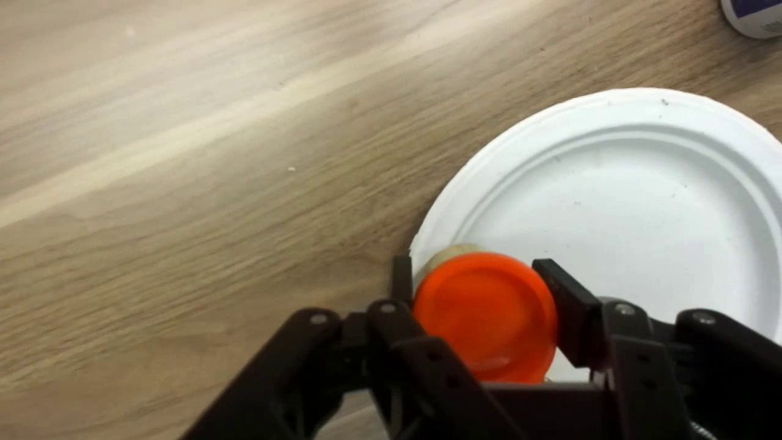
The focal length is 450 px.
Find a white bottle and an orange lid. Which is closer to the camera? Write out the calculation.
White bottle: at (748, 19), depth ~ 20.9 cm
Orange lid: at (484, 307), depth ~ 14.7 cm
Compare the depths: 14.7 < 20.9
Closer: orange lid
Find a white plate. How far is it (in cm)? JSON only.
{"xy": [625, 185], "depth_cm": 22.3}
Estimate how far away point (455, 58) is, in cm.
21.1
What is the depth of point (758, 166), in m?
0.208
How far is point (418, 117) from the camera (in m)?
0.213
